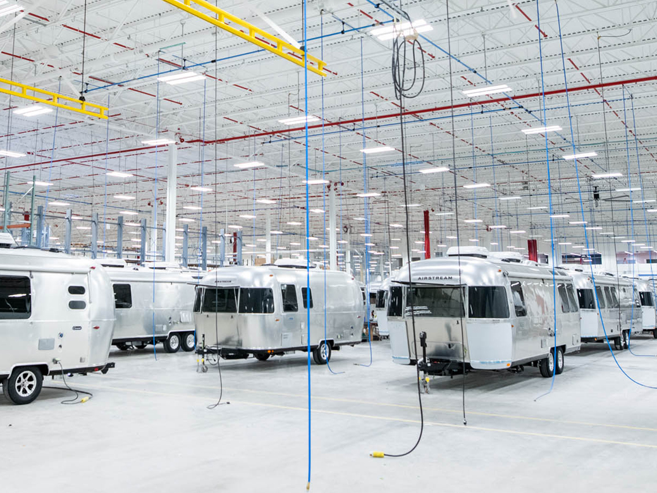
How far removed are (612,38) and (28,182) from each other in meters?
25.1

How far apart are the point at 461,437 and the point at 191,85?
47.8 ft

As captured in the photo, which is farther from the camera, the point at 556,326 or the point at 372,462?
the point at 556,326

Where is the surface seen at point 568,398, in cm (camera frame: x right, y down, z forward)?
(406, 260, 1215)

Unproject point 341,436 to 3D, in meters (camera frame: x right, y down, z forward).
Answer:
(0.13, 2.36, 8.33)

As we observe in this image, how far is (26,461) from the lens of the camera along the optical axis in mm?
6481

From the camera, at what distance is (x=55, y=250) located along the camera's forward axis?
39.3 feet

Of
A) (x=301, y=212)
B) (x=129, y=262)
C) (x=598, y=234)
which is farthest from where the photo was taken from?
(x=598, y=234)

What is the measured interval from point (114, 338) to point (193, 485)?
1272 cm

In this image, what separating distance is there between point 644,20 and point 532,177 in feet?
59.0

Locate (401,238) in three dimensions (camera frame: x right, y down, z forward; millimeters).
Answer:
(5893, -749, 56330)

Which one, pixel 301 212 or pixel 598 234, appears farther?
pixel 598 234

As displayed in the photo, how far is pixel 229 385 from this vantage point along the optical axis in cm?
1282

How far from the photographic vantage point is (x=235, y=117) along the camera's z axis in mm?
23181

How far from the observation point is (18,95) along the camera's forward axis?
13969mm

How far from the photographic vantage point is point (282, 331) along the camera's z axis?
15.5 meters

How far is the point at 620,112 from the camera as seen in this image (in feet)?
78.1

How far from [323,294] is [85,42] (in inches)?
345

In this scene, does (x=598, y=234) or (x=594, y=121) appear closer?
(x=594, y=121)

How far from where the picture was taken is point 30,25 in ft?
49.7

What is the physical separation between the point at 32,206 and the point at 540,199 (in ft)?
98.7

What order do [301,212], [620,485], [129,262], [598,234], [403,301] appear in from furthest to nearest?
[598,234] → [301,212] → [129,262] → [403,301] → [620,485]

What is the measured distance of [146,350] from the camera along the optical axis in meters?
20.5
